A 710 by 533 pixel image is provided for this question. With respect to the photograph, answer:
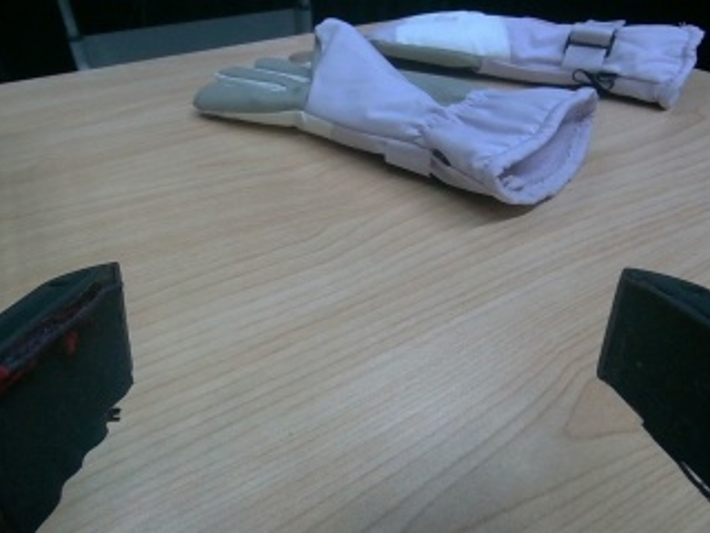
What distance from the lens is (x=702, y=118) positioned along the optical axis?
0.333 metres

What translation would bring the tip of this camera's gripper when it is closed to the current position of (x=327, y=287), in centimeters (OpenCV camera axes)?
(-1.3, 0.2, 8.2)

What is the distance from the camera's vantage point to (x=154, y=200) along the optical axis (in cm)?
24.4

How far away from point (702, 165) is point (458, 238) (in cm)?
16.2

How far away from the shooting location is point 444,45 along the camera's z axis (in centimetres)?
38.3

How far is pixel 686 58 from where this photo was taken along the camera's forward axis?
1.126 ft

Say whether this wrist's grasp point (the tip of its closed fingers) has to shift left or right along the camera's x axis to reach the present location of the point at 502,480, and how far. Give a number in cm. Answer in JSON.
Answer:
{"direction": "right", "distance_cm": 3.8}

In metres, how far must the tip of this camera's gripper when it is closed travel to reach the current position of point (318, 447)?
0.054

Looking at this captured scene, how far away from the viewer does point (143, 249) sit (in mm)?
210

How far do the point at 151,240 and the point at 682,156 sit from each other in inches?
11.59

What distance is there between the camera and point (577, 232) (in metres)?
0.230

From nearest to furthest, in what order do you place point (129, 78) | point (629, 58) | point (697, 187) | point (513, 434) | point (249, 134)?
point (513, 434), point (697, 187), point (249, 134), point (629, 58), point (129, 78)

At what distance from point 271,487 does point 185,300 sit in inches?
3.38

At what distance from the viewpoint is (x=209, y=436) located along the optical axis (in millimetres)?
139

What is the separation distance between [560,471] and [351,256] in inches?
4.44

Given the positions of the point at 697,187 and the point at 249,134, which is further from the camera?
the point at 249,134

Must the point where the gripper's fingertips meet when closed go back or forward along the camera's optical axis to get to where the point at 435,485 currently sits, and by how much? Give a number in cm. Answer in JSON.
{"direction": "forward", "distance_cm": 1.8}

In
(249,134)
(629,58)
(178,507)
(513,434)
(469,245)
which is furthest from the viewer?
(629,58)

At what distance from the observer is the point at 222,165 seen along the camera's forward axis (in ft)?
0.910

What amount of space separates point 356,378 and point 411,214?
106 millimetres

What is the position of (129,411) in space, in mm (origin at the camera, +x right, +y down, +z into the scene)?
(-70, 45, 143)

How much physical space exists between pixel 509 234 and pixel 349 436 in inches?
5.10

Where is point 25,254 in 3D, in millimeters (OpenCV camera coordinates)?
(-149, -6, 204)

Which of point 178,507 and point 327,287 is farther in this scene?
point 327,287

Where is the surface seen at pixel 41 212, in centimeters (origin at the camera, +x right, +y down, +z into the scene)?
(-16.1, -2.8, 23.2)

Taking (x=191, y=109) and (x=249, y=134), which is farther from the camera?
(x=191, y=109)

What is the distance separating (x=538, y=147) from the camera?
0.230 meters
